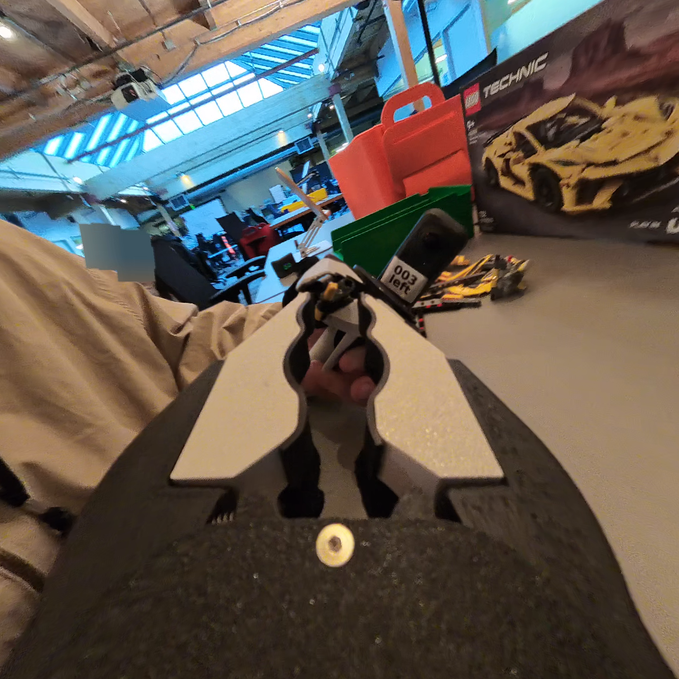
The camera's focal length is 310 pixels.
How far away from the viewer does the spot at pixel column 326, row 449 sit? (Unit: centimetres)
29.9

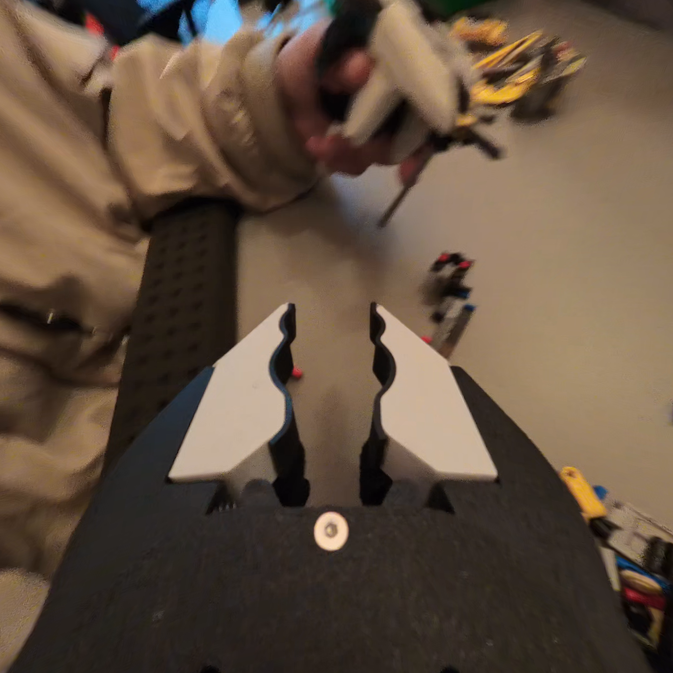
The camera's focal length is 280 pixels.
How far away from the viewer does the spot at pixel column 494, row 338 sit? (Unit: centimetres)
20.3

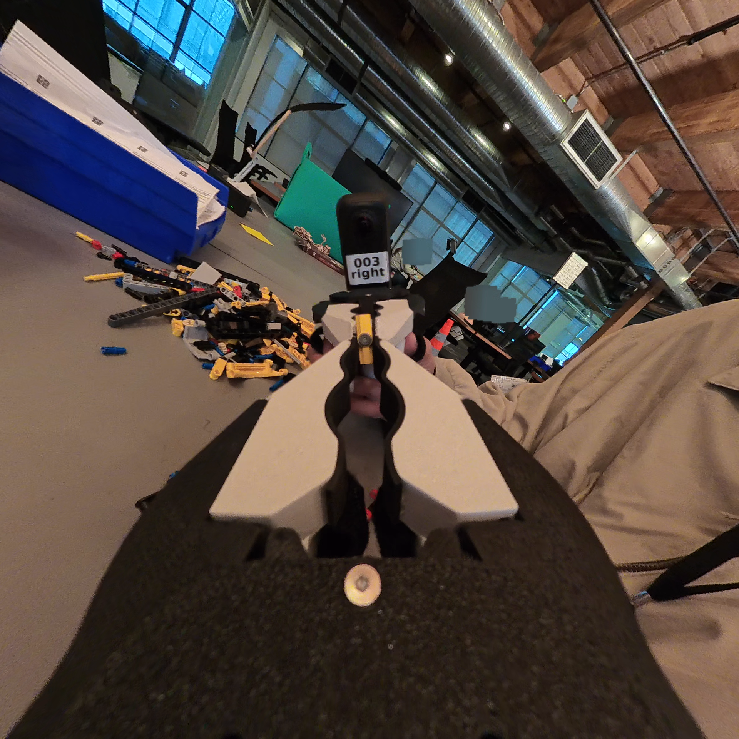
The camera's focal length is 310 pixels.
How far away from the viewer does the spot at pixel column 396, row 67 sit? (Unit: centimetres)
417.1

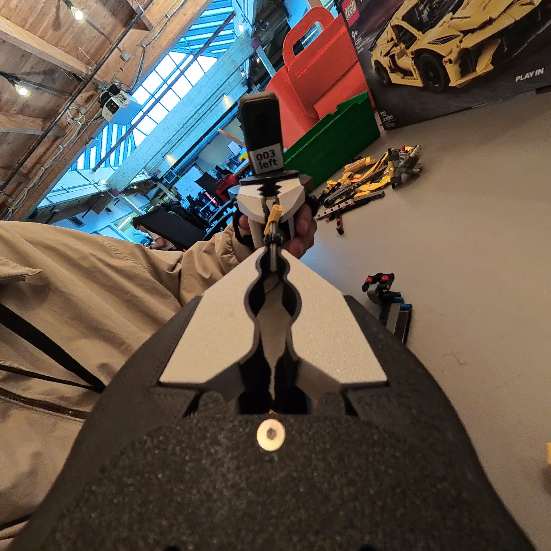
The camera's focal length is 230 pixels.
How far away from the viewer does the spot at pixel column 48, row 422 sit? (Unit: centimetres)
24.9

